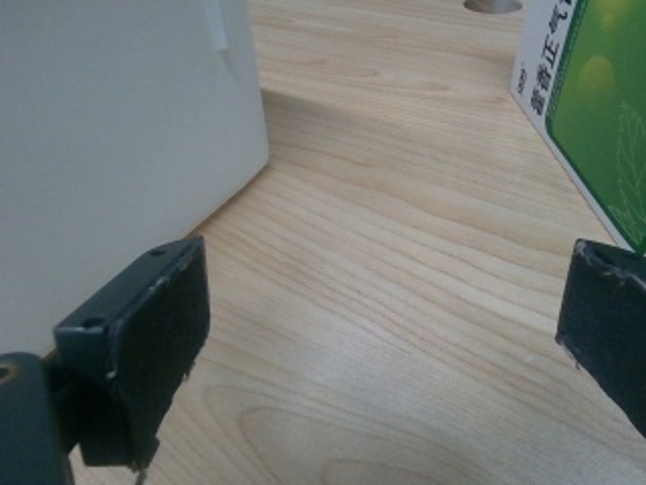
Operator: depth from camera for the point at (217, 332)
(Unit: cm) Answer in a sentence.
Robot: Relative to the camera, the point at (217, 332) sits at a depth of 15.5 centimetres.
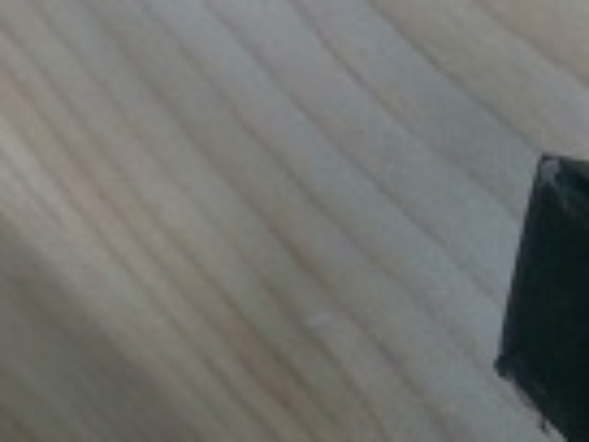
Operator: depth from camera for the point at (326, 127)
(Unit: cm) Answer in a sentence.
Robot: Relative to the camera, the point at (326, 127) sits at a depth of 14.0 centimetres.
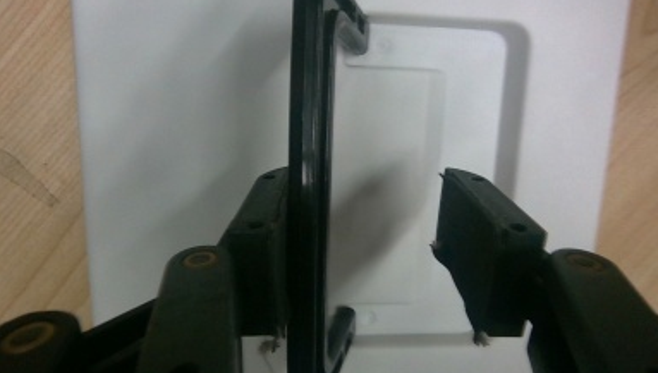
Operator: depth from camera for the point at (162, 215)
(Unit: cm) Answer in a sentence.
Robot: Relative to the camera, the point at (162, 215) sits at a depth of 13.2 centimetres.
